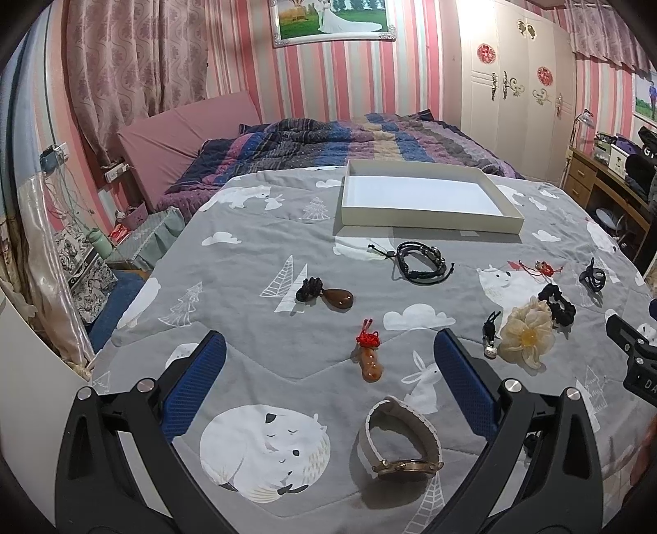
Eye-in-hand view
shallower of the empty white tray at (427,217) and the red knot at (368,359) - The red knot.
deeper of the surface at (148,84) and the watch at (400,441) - The surface at (148,84).
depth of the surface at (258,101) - 257.0 centimeters.
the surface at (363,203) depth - 46.4 centimeters.
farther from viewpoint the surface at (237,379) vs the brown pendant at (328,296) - The brown pendant at (328,296).
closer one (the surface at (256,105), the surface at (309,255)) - The surface at (309,255).
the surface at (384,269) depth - 32.7 centimeters.
